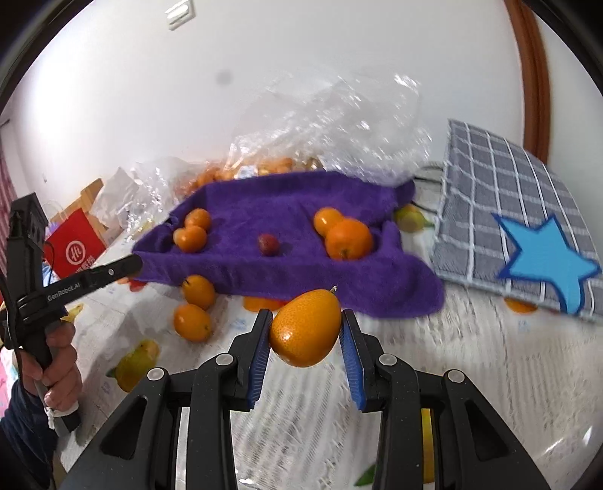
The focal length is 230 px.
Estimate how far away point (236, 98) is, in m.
0.442
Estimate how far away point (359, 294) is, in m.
0.170
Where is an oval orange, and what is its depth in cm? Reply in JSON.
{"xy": [305, 334], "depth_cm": 9.8}
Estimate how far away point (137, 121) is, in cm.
51.0
